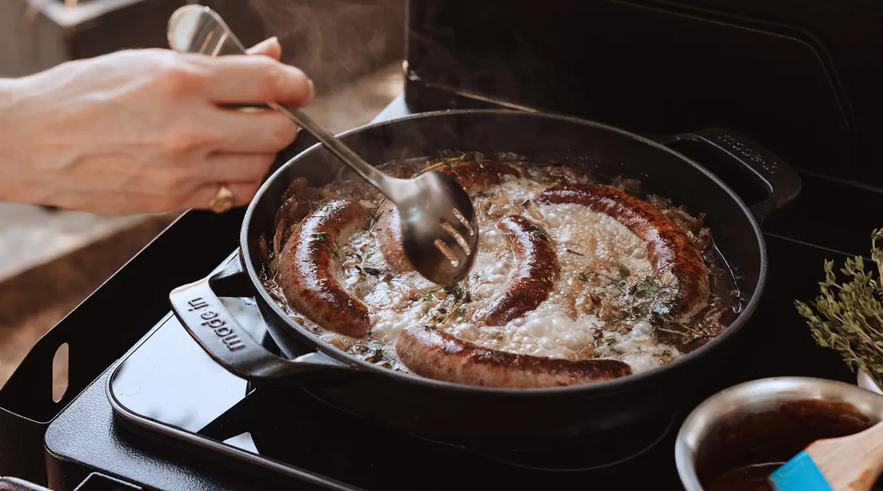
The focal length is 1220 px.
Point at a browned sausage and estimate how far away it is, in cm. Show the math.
Position in the image: (494, 362)
Edges: (396, 350), (630, 373)
Size in pixels = sqrt((630 - 396)^2 + (373 - 350)^2) = 235 px
Actual size: about 13.4 cm
Depth = focal length * actual size / size in pixels = 1220 * 13.4 / 235 = 69.6 cm
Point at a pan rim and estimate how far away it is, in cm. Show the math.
Position in the image: (508, 392)
Edges: (239, 254), (762, 286)
Size in pixels = sqrt((762 - 239)^2 + (286 - 254)^2) = 524 px
Actual size: about 28.8 cm
Depth = focal length * actual size / size in pixels = 1220 * 28.8 / 524 = 67.1 cm
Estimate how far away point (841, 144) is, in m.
0.886
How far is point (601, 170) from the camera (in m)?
0.943
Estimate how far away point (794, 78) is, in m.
0.875
